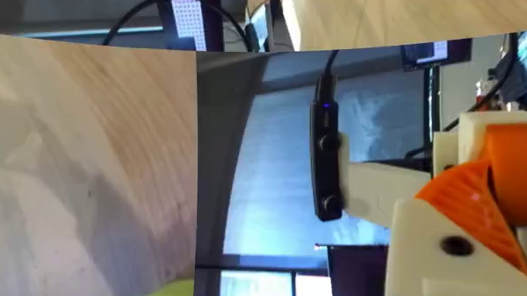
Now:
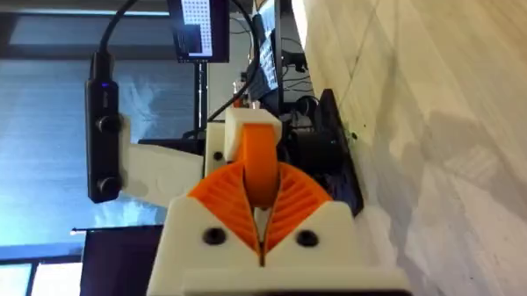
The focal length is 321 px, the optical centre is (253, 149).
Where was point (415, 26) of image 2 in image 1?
[409, 30]
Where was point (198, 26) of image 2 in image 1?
[191, 39]
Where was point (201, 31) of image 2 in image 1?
[195, 43]
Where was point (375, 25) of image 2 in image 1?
[367, 31]
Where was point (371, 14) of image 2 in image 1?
[362, 19]
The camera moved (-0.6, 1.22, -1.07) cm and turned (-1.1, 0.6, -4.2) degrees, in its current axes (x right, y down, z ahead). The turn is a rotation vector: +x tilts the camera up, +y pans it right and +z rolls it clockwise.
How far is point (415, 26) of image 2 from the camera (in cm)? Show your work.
Match in image 1: (409, 30)
Lens distortion: small
Without the rotation = (409, 30) rotated by (1.1, -0.6, 4.2) degrees = (414, 35)
Parallax in y = 35 - 26 = 9 px, too small to triangulate
Estimated depth ≈ 28.9 cm
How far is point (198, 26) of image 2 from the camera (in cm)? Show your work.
Match in image 1: (191, 39)
Lens distortion: small
Without the rotation = (191, 39) rotated by (1.1, -0.6, 4.2) degrees = (196, 27)
Parallax in x = 196 - 198 = -2 px, too small to triangulate
Estimated depth ≈ 180.9 cm
